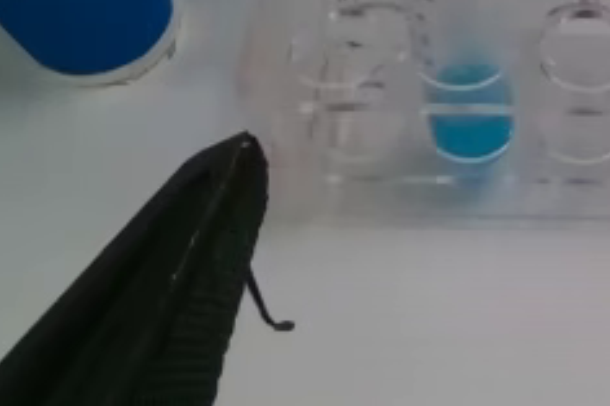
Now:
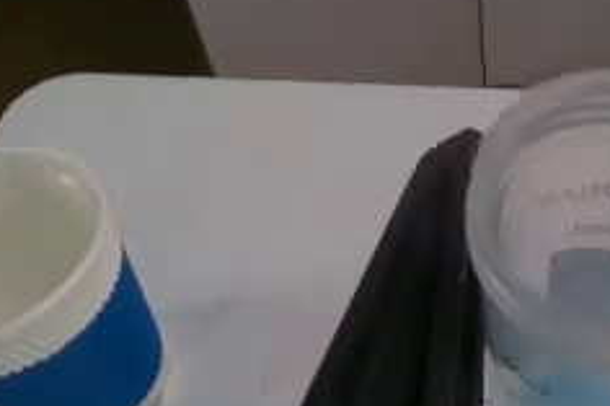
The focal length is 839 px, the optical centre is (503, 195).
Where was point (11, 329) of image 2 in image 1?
out of view
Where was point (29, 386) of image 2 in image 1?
out of view
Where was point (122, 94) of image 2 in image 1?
out of view
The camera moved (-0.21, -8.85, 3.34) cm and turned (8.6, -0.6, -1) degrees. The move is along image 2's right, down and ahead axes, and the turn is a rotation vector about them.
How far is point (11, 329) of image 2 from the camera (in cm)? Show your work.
In image 1: out of view, so can't triangulate
Depth by eye ~ 23.2 cm
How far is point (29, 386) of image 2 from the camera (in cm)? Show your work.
In image 1: out of view, so can't triangulate
Depth by eye ~ 25.5 cm
